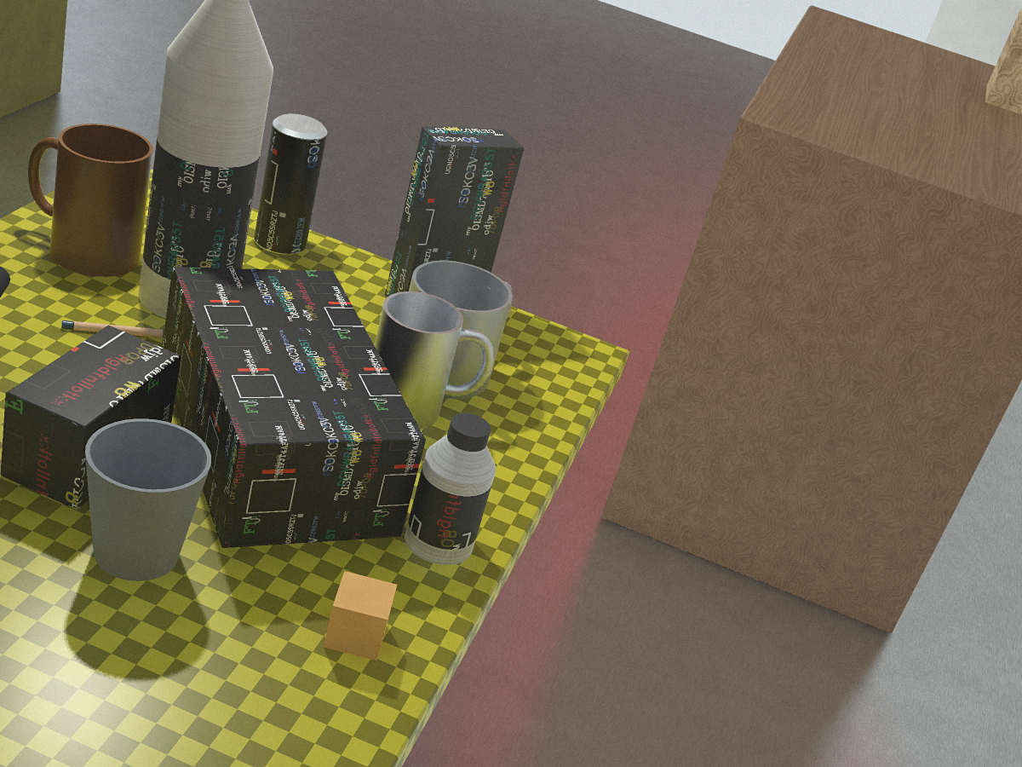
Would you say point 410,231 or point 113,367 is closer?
point 113,367

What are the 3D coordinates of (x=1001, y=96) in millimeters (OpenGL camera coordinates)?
(888, 518, -2486)

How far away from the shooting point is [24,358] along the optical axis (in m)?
1.126

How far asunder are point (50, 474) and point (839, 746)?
59.31 inches

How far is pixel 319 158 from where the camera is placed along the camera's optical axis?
1339 mm

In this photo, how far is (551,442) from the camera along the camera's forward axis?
1212 millimetres

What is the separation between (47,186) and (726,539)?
5.549 feet

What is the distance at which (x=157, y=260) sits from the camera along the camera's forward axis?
120.7 centimetres

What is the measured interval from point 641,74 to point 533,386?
3.682 meters

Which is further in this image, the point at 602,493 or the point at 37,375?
the point at 602,493

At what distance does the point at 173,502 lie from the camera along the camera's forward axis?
90.0cm

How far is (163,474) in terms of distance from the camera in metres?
0.965

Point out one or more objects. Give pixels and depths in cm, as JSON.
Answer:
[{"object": "box", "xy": [455, 200], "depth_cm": 128.5}, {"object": "mug", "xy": [426, 351], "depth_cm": 113.4}]

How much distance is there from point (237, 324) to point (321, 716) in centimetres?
33.7

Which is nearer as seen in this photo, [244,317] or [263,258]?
[244,317]

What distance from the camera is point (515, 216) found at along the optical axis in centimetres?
351.5

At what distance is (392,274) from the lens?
134.5cm

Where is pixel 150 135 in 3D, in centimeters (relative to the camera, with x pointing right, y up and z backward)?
(-89.0, 61.3, -339.3)
